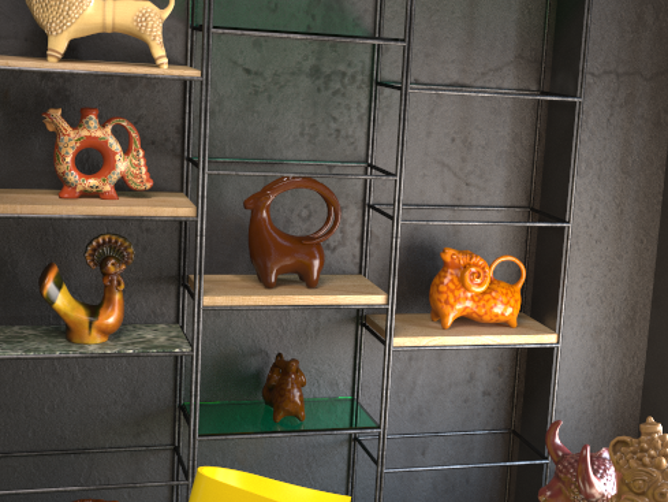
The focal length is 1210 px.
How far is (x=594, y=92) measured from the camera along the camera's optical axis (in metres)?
3.26

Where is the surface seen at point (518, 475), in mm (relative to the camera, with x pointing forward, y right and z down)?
(3620, 558, 678)

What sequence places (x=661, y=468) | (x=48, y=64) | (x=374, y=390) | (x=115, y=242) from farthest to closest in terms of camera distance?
(x=374, y=390) > (x=115, y=242) > (x=48, y=64) > (x=661, y=468)

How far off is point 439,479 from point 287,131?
1130 millimetres

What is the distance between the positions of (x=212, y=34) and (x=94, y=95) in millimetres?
405

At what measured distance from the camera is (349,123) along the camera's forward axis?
329 centimetres

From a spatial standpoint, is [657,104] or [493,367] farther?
[493,367]

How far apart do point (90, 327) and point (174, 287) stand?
0.31 meters

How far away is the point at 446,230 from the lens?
342 centimetres

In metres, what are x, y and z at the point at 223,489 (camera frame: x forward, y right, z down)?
(2.30, -0.21, 0.45)

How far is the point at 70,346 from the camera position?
300 cm

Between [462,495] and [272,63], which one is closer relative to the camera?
[272,63]

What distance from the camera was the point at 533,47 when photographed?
3385 mm

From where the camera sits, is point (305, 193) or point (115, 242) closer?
point (115, 242)

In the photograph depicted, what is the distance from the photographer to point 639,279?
3408 millimetres

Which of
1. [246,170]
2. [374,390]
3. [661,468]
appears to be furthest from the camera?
[374,390]

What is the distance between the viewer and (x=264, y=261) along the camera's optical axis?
3.11m

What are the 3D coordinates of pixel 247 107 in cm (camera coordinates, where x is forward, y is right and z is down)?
(322, -22, -38)

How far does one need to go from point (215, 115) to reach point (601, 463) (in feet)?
4.56

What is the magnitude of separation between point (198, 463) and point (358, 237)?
0.76 meters

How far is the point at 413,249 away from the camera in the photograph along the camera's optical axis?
3411mm

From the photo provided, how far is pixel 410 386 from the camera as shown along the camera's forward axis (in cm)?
349

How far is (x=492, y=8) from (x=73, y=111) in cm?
116
